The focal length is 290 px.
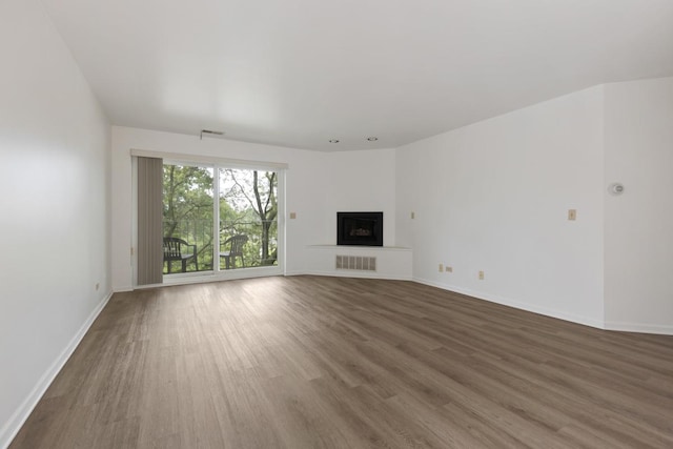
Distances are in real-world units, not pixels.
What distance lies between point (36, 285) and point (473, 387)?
9.71 feet

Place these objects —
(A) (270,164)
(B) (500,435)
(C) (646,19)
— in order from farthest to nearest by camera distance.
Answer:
(A) (270,164) → (C) (646,19) → (B) (500,435)

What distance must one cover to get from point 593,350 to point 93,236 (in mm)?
5228

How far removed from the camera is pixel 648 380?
2160 millimetres

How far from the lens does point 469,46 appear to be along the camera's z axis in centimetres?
245

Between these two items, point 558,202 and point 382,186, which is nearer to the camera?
point 558,202

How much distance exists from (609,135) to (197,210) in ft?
19.3

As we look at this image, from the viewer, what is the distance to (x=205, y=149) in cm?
523

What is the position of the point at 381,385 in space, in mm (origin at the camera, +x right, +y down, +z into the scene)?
(310, 1116, 2043)

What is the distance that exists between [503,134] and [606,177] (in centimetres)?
132

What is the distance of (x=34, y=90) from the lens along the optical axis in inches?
72.2

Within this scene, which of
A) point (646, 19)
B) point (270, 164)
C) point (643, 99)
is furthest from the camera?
point (270, 164)

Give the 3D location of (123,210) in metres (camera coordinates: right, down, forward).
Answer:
(-3.36, -0.22, 4.65)

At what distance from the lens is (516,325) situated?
3.26 metres

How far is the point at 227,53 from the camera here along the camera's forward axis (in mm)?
2547

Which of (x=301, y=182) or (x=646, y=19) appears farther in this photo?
(x=301, y=182)

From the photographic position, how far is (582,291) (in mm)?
3322

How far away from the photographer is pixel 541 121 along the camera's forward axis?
12.1ft

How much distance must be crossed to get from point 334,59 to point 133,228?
4.19 meters

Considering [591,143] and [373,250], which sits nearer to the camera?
[591,143]

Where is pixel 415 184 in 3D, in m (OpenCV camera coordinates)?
(1.50, -0.76, 5.57)

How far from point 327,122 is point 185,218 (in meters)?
3.00

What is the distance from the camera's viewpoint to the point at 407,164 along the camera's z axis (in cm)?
577
